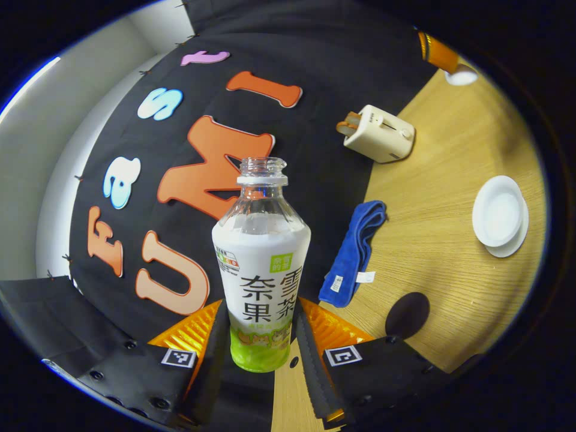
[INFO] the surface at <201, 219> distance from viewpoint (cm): 57.4
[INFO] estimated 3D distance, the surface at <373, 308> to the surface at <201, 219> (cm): 57.0
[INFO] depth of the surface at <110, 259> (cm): 55.6
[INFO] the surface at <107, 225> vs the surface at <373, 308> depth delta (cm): 21.3
